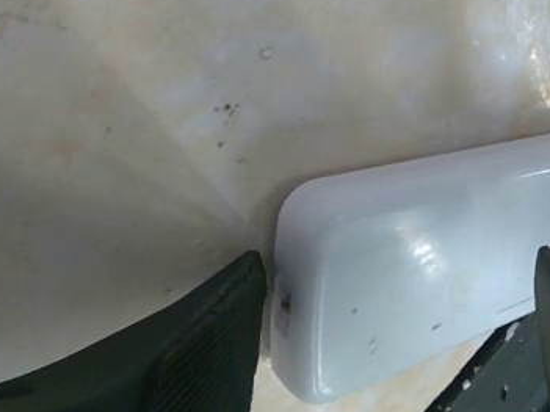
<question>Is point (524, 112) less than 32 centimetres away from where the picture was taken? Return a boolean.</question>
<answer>True</answer>
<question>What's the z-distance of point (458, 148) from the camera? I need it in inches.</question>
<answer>6.9 inches</answer>
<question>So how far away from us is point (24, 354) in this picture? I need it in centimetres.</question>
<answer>13.7 centimetres</answer>
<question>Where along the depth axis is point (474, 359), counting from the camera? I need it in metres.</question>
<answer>0.223 metres</answer>
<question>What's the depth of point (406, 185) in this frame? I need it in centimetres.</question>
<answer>15.0 centimetres</answer>
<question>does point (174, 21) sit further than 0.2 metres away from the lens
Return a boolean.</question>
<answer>False</answer>
